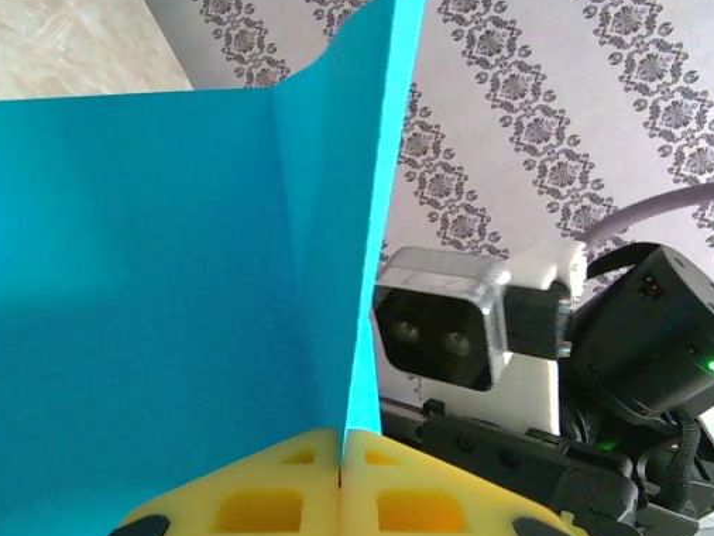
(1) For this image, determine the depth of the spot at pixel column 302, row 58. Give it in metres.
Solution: ~0.716 m
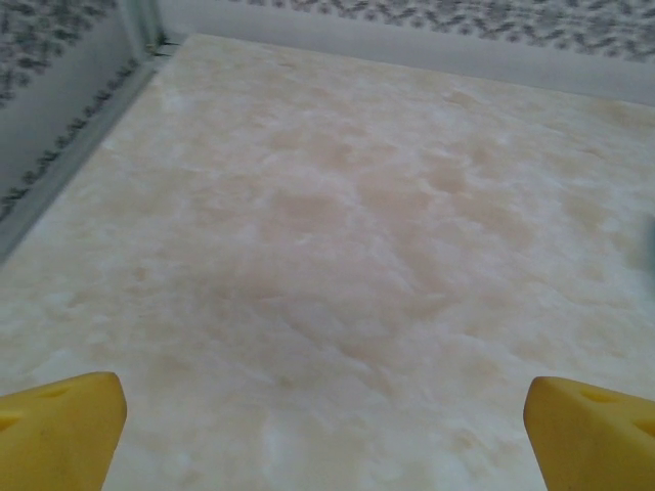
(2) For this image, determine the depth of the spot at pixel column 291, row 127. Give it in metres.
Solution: ~0.436 m
